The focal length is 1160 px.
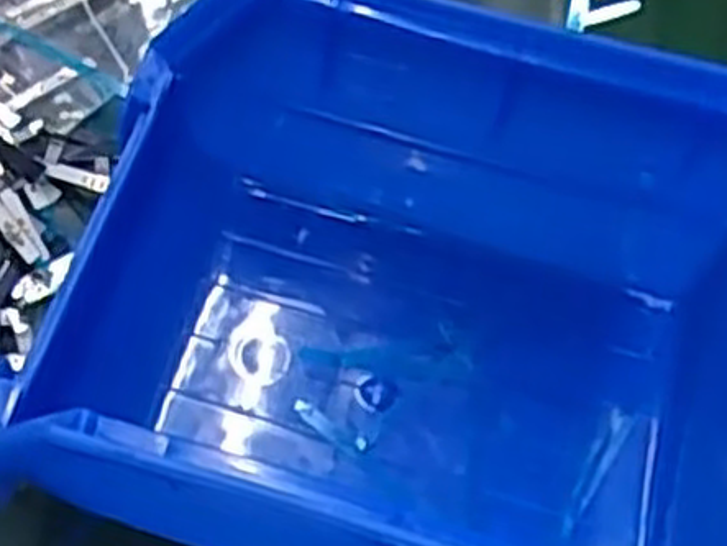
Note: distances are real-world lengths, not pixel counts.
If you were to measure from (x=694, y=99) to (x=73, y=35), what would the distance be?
0.159 metres

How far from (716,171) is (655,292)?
4.3 centimetres

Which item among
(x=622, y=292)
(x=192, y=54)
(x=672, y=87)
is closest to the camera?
(x=672, y=87)

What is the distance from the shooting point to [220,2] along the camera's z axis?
9.34 inches

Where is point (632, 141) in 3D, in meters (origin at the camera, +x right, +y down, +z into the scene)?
(0.053, -0.026, 0.236)

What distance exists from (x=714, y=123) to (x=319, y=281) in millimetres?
93

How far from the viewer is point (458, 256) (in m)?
0.275

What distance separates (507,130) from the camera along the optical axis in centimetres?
24.3

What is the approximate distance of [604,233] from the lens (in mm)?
263

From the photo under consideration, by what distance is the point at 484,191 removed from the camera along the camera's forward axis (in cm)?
26.1

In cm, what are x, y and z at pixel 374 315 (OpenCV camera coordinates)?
(0.2, 0.9, 27.1)

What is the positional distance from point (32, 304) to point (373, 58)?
0.325 feet

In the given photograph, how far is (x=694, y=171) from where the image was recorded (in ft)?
0.785

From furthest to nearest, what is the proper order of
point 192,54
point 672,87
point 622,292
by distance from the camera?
point 622,292
point 192,54
point 672,87

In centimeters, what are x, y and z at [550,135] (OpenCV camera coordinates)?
(3.8, -2.8, 24.1)

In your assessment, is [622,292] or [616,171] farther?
[622,292]

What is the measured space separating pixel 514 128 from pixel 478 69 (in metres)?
0.018

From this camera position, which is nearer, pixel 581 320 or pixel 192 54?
pixel 192 54

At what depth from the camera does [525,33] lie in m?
0.226

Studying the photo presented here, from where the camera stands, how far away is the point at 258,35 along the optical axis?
240 millimetres

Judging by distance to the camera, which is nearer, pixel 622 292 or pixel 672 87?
pixel 672 87

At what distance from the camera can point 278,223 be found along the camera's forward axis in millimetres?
278
